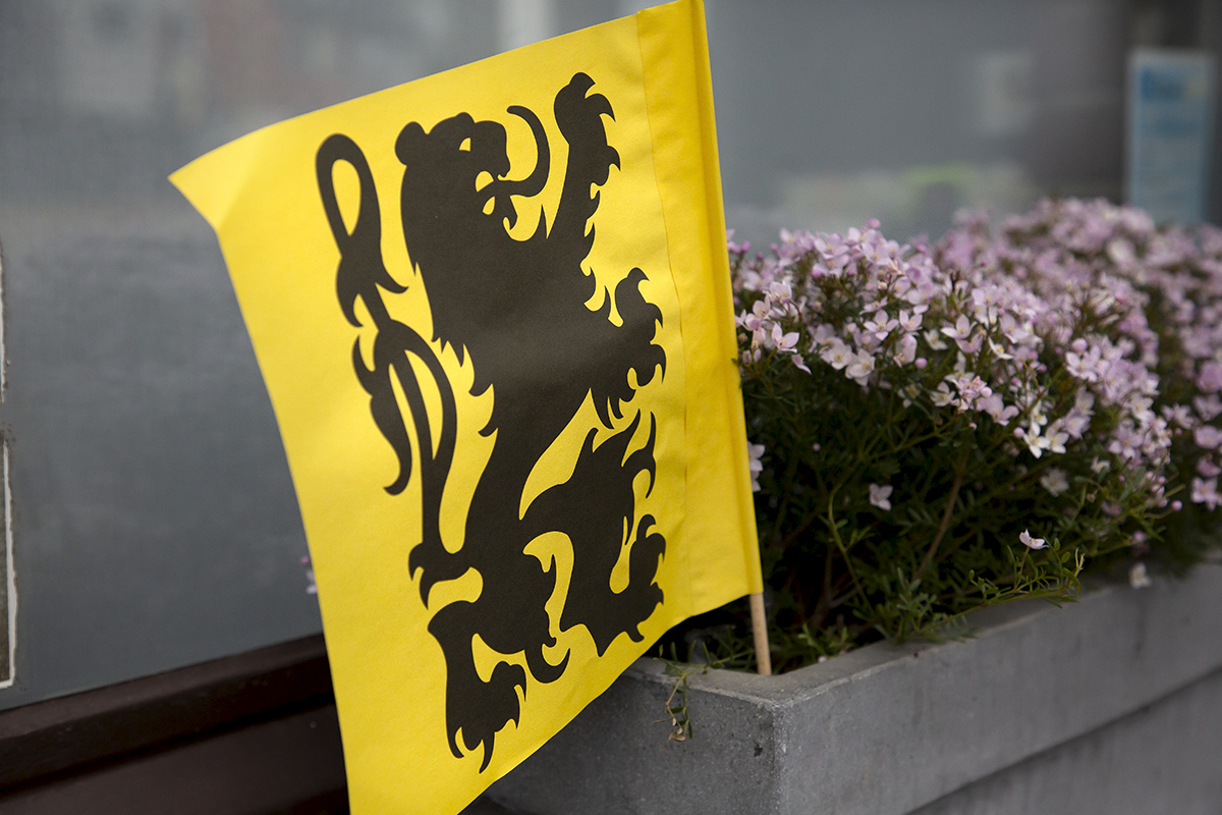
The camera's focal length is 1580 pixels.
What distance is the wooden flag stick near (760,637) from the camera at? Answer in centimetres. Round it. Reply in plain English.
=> Maybe 71 centimetres.
